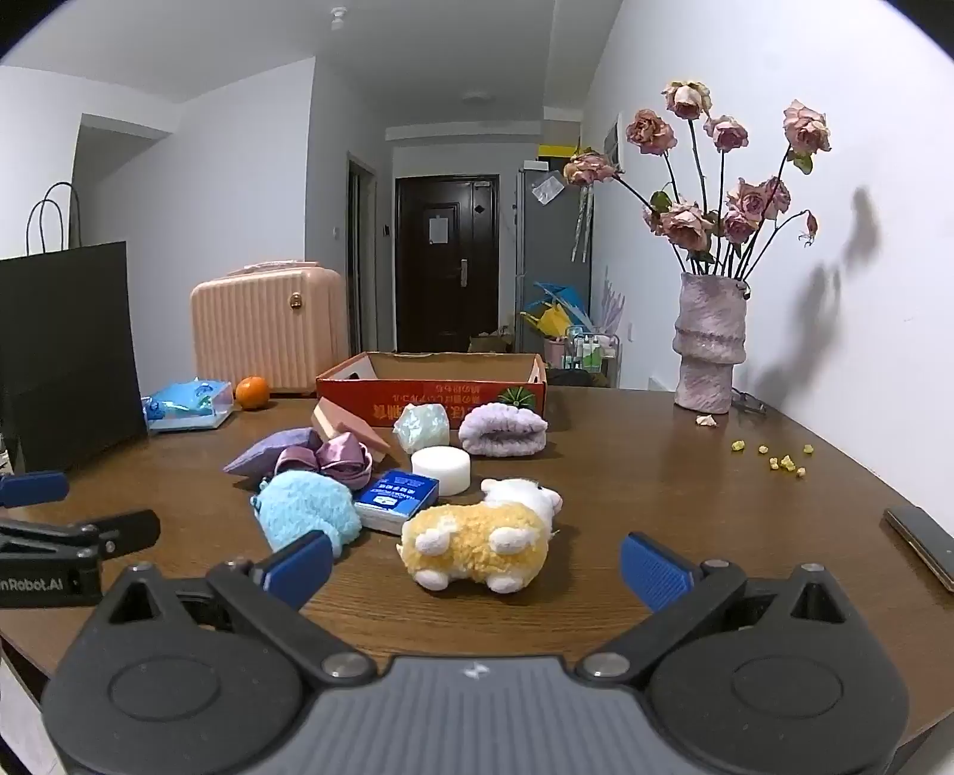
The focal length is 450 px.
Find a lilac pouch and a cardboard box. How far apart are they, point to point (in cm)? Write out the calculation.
Lilac pouch: at (256, 464), depth ≈ 41.5 cm
Cardboard box: at (372, 386), depth ≈ 60.6 cm
Offset in the image plane ≈ 12.5 cm
Depth offset = 60.6 - 41.5 = 19.1 cm
Distance = sqrt(offset in the image plane^2 + depth offset^2) = sqrt(12.5^2 + 19.1^2) = 22.8 cm
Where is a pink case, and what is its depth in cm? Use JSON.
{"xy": [273, 321], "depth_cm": 72.9}
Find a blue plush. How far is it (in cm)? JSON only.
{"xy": [293, 504], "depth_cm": 32.8}
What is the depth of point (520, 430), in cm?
51.5
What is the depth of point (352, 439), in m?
0.431
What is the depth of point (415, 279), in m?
4.878
